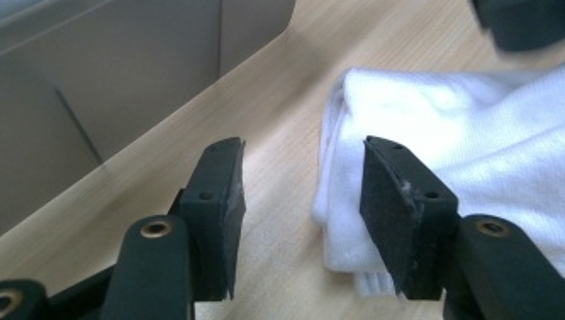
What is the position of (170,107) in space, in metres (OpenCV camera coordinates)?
(-0.044, -0.021, 0.143)

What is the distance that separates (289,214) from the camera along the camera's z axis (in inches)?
5.38

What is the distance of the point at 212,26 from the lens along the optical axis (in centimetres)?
12.5

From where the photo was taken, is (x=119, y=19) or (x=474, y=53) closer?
(x=119, y=19)

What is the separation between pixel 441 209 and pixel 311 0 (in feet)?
0.52

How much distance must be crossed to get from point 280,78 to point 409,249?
11.1 cm

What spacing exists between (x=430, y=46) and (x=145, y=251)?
17.9cm

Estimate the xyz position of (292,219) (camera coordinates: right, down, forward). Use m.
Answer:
(0.004, 0.022, 0.136)

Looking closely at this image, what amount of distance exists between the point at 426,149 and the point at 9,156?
114 millimetres

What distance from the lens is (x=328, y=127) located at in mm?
151

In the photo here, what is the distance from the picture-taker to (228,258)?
0.08 metres

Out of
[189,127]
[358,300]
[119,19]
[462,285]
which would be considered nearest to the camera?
[462,285]

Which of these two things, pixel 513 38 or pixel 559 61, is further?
pixel 559 61

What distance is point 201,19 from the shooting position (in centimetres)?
11.7

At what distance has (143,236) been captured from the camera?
0.07 m

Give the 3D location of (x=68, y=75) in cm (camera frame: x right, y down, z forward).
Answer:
(-5.4, -2.2, 9.0)

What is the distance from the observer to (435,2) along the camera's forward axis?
0.21 m

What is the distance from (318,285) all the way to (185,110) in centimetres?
8.5

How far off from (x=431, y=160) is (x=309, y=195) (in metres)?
0.05

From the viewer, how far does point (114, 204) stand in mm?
129

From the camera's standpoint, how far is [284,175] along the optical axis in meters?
0.14

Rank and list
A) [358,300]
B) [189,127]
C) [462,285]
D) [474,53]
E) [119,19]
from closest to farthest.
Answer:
[462,285] → [119,19] → [358,300] → [189,127] → [474,53]

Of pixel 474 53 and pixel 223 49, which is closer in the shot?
pixel 223 49
